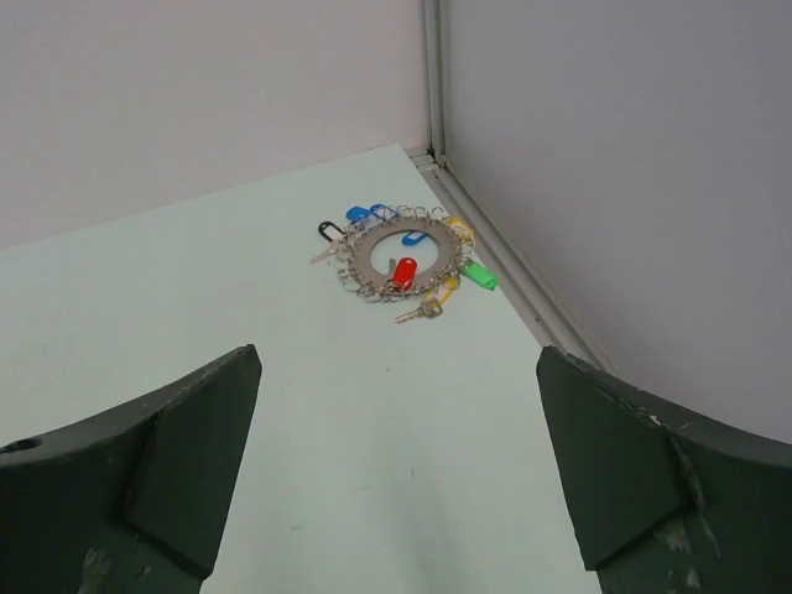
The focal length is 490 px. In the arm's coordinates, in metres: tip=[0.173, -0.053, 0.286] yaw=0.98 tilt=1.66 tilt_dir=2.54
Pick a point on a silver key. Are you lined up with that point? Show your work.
Silver key: pixel (430, 308)
Where the gripper would land if it went straight down: (441, 591)
Gap right in the picture: about 0.003 m
Gap up in the picture: about 0.265 m
Picture right, in the arm's axes = (cos(yaw), sin(yaw)) = (cos(0.98), sin(0.98)) = (0.557, 0.830)
Picture up, in the arm's axes = (-sin(yaw), cos(yaw)) = (-0.830, 0.557)
Move = gap right * picture right + gap up * picture up = 0.003 * (0.557, 0.830) + 0.265 * (-0.830, 0.557) = (-0.218, 0.150) m
New position = tip + move = (0.173, -0.053) + (-0.218, 0.150) = (-0.045, 0.097) m
Distance to move = sqrt((-0.218)^2 + 0.150^2) = 0.265 m
Lined up (within 0.02 m)? 0.265 >= 0.02, so no
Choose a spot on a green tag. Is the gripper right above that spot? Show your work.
Green tag: pixel (474, 271)
Where the gripper would land if it went straight down: (441, 591)
Gap right in the picture: about 0.055 m
Gap up in the picture: about 0.313 m
Picture right, in the arm's axes = (cos(yaw), sin(yaw)) = (cos(0.98), sin(0.98)) = (0.557, 0.830)
Picture up, in the arm's axes = (-sin(yaw), cos(yaw)) = (-0.830, 0.557)
Move = gap right * picture right + gap up * picture up = 0.055 * (0.557, 0.830) + 0.313 * (-0.830, 0.557) = (-0.229, 0.220) m
New position = tip + move = (0.173, -0.053) + (-0.229, 0.220) = (-0.056, 0.167) m
Distance to move = sqrt((-0.229)^2 + 0.220^2) = 0.318 m
Lined up (within 0.02 m)? 0.318 >= 0.02, so no
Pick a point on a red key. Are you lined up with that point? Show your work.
Red key: pixel (405, 269)
Where the gripper would land if it went straight down: (441, 591)
Gap right in the picture: about -0.023 m
Gap up in the picture: about 0.323 m
Picture right, in the arm's axes = (cos(yaw), sin(yaw)) = (cos(0.98), sin(0.98)) = (0.557, 0.830)
Picture up, in the arm's axes = (-sin(yaw), cos(yaw)) = (-0.830, 0.557)
Move = gap right * picture right + gap up * picture up = -0.023 * (0.557, 0.830) + 0.323 * (-0.830, 0.557) = (-0.281, 0.161) m
New position = tip + move = (0.173, -0.053) + (-0.281, 0.161) = (-0.108, 0.108) m
Distance to move = sqrt((-0.281)^2 + 0.161^2) = 0.324 m
Lined up (within 0.02 m)? 0.324 >= 0.02, so no
